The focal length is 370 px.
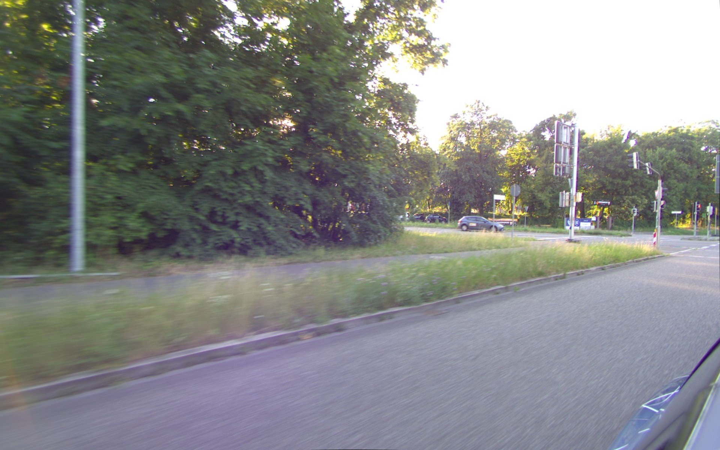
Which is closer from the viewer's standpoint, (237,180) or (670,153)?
(237,180)

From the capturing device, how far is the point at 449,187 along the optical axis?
63424 mm

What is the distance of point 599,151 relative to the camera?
186 feet

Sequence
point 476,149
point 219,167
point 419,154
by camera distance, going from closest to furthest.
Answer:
point 219,167 → point 419,154 → point 476,149

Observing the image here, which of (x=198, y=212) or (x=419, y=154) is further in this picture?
(x=419, y=154)

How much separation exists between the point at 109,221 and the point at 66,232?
49.7 inches

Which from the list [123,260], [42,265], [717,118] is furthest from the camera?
[717,118]

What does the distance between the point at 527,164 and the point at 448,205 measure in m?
21.5

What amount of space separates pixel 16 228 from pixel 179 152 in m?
3.70

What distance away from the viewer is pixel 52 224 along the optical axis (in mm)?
7658

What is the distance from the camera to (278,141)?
11.5m

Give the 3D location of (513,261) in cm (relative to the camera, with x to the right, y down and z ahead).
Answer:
(378, 94, 886)

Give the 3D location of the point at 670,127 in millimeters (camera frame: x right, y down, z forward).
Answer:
(54112, -15341, 63905)

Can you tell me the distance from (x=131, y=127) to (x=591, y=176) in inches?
2408

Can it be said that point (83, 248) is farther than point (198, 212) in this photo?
No

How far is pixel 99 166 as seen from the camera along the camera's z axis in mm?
8591

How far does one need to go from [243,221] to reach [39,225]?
431 cm

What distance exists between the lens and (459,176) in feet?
166

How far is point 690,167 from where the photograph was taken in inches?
2282

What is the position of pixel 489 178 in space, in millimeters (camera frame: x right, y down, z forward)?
(18135, -5539, 50386)

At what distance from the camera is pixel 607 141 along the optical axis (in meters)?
56.8

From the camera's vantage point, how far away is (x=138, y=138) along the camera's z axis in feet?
31.2

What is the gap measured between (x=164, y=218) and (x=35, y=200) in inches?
97.2
